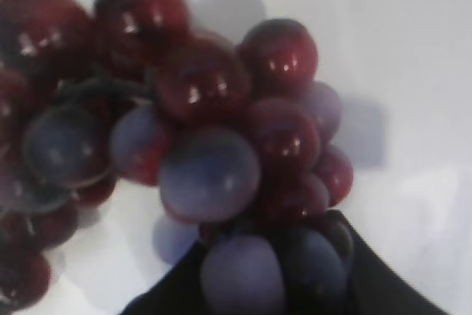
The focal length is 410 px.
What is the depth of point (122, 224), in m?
0.138
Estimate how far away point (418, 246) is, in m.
0.143
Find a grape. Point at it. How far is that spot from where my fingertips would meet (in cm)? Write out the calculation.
Where the fingertips would meet: pixel (278, 239), depth ≈ 12.0 cm
Grape: pixel (209, 173), depth ≈ 7.4 cm
Ahead = object depth − fingertip depth = 7.4 − 12.0 = -4.6 cm
Right of the fingertips ≈ -1.3 cm
Down from the fingertips ≈ -2.4 cm
Straight-line distance = √(ahead² + right² + down²) = √((-4.6)² + (-1.3)² + (-2.4)²) = 5.3 cm
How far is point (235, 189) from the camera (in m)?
0.075
